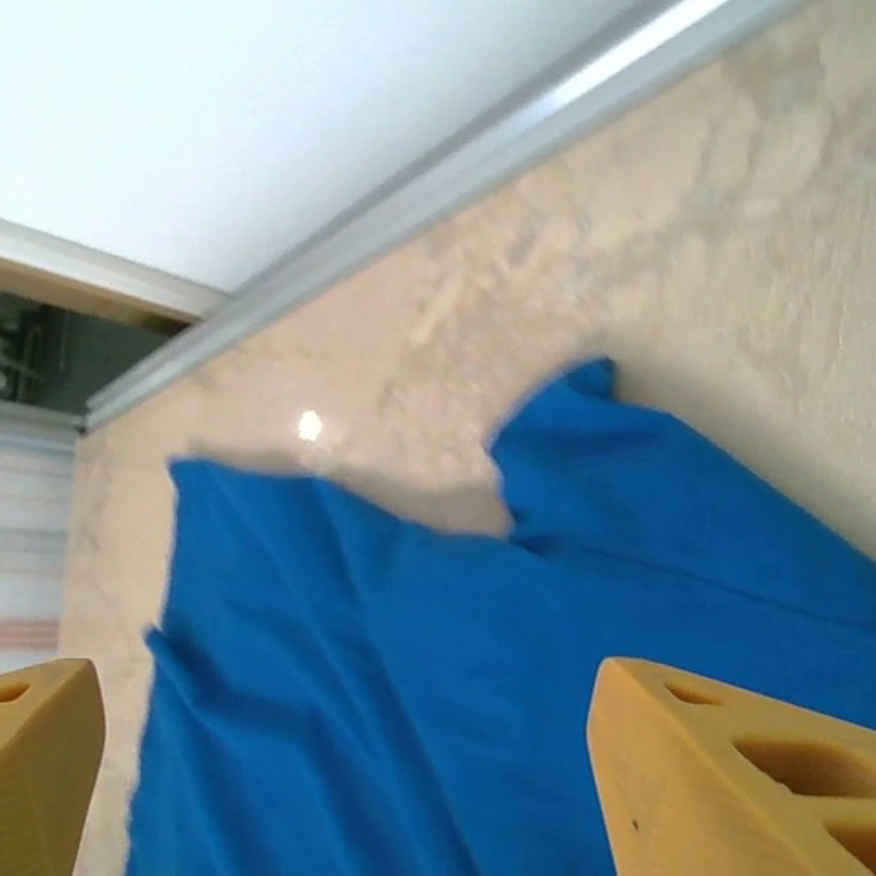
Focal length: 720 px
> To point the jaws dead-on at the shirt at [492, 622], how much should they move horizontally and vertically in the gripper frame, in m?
right: 0.065, down: 0.150
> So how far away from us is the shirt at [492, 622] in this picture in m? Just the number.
0.324
